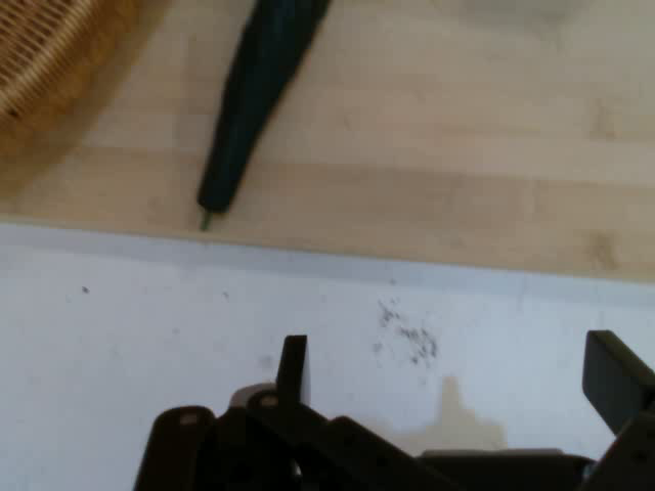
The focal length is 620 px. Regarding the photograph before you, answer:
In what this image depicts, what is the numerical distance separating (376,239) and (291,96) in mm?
101

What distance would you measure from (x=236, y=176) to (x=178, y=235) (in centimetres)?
5.1

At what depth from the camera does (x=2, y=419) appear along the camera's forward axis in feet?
1.147

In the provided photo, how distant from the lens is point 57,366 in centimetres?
35.3

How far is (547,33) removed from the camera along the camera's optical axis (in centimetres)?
36.0

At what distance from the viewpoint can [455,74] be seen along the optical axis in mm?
362

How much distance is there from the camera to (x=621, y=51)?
35.3cm

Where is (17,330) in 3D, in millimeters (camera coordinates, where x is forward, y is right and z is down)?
(360, -179, 50)

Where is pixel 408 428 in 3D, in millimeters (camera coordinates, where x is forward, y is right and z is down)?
(326, 42, 96)

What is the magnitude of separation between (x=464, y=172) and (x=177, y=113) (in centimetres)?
17.2

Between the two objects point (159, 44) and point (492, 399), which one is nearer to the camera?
point (492, 399)

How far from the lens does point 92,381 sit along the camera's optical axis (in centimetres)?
34.9

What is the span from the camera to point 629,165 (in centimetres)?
34.2

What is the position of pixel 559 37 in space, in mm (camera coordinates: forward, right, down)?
(358, 132, -119)

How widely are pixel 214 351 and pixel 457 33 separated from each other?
0.762 feet

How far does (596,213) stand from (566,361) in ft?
0.269

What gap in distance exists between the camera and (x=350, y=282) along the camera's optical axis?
346 millimetres

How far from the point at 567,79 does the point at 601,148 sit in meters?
0.044

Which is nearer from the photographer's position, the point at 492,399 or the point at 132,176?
the point at 492,399

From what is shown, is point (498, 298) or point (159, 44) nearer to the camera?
point (498, 298)

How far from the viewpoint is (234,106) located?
0.342 meters
